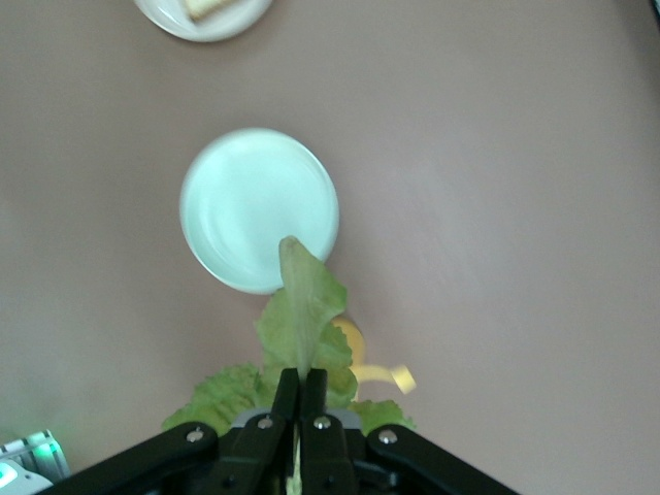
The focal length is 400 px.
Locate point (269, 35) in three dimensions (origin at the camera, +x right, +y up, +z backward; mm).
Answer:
(-80, 272, -505)

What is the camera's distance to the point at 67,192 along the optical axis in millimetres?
558

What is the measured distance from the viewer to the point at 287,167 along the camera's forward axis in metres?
0.502

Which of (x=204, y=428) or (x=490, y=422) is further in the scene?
(x=490, y=422)

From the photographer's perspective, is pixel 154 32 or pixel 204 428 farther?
pixel 154 32

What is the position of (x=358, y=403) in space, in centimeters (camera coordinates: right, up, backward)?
(1.1, -6.6, -16.9)

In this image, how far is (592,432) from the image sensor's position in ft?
1.573

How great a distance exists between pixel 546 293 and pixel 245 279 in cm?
36.9

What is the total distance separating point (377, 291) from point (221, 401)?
355 millimetres

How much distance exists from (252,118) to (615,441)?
1.970 ft

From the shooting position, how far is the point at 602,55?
1.487 ft

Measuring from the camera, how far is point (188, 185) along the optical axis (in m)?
0.507

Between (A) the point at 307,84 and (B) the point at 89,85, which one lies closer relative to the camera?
(A) the point at 307,84

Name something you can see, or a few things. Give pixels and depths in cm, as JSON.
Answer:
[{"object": "ruffled green lettuce leaf", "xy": [300, 309], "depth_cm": 15.9}]

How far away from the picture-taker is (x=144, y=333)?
0.555 meters

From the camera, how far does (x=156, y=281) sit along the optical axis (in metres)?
0.548

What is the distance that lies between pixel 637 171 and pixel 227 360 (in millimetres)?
557

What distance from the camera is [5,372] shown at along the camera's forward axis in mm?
590
